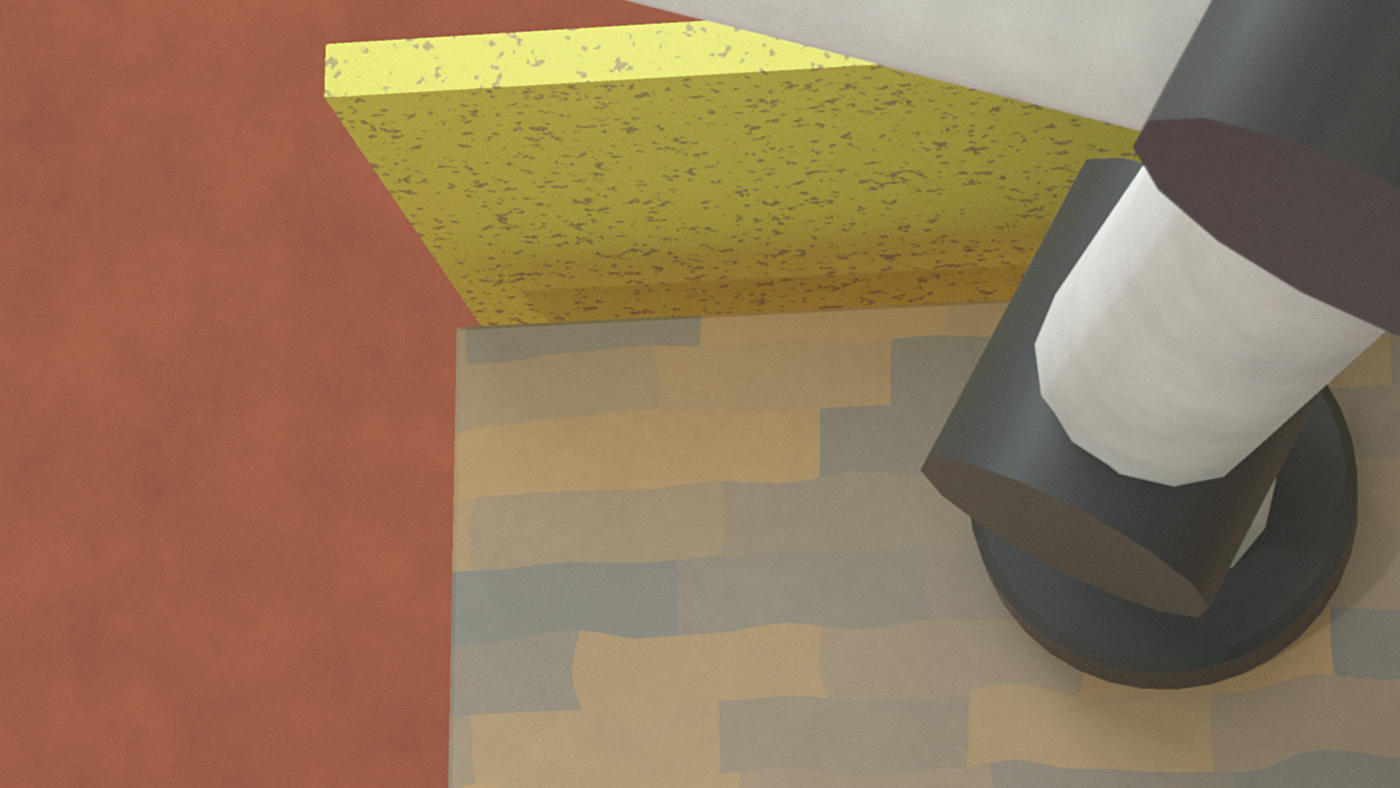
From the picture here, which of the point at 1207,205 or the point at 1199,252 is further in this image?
the point at 1199,252

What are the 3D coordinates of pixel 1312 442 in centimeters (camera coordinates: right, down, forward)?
(22.2, 1.8, 150.4)

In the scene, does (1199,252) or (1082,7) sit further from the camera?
(1199,252)

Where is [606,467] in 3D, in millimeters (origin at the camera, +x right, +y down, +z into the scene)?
(-36, 28, 1582)

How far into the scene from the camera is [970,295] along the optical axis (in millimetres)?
1667

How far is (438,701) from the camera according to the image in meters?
2.330

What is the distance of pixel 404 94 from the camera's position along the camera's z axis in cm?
145.5

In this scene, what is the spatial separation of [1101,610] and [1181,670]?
1.42 inches

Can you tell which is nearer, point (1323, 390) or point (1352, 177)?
point (1352, 177)

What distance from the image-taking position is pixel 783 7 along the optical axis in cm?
102.9

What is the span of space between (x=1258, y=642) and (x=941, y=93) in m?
0.229

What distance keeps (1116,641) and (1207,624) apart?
3.3cm

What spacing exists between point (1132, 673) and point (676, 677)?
0.174 metres

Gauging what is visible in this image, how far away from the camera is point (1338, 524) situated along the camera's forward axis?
1.493 meters

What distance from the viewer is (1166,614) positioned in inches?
58.81

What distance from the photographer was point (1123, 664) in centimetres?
149.4

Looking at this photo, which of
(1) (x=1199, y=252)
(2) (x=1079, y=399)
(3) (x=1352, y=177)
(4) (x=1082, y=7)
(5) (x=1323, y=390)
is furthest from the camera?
(5) (x=1323, y=390)

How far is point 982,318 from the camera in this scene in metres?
1.575

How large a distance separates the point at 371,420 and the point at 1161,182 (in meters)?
1.448

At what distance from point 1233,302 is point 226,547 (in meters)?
1.348

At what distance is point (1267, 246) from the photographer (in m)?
0.975

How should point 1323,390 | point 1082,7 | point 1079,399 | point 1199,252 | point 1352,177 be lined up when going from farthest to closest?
point 1323,390
point 1079,399
point 1199,252
point 1082,7
point 1352,177

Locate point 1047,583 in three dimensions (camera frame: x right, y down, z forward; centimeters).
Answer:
(12.6, 6.9, 150.4)
